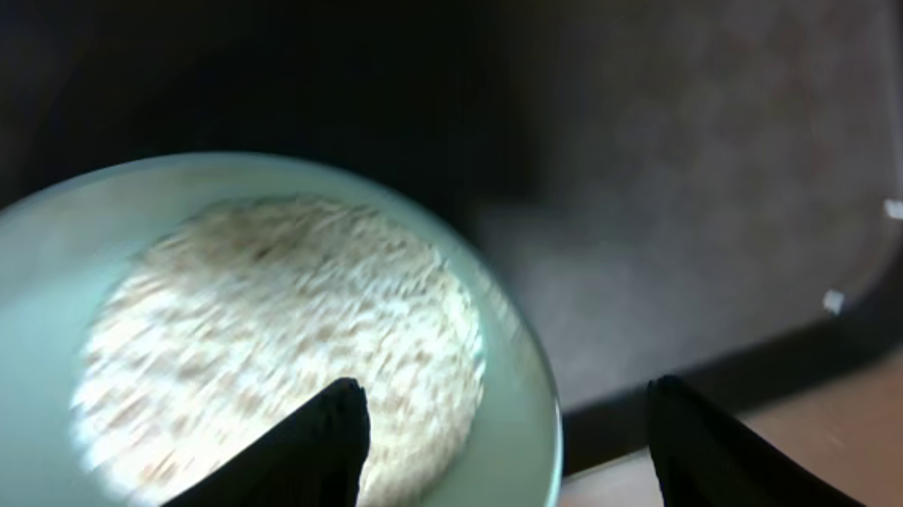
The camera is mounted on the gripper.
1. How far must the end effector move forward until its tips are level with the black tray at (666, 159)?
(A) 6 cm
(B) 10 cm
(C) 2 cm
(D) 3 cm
A
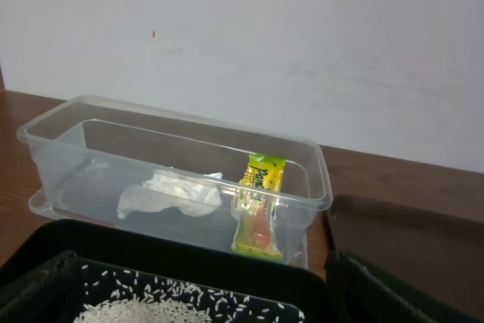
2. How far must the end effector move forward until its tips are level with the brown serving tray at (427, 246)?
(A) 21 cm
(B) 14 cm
A
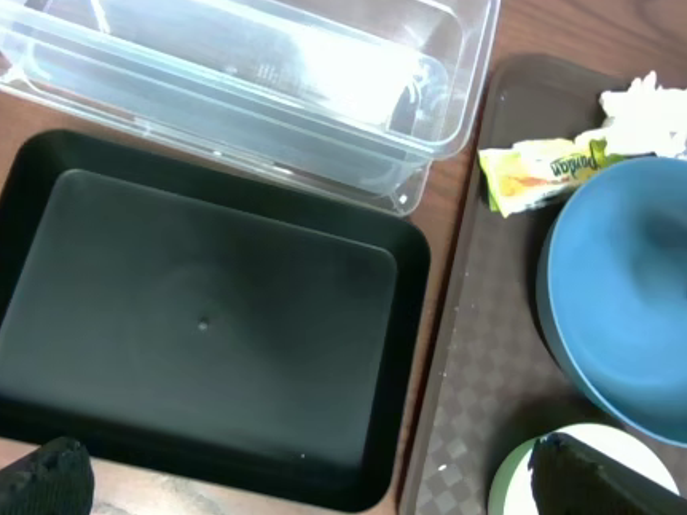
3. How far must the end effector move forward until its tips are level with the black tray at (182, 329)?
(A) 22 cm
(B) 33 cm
A
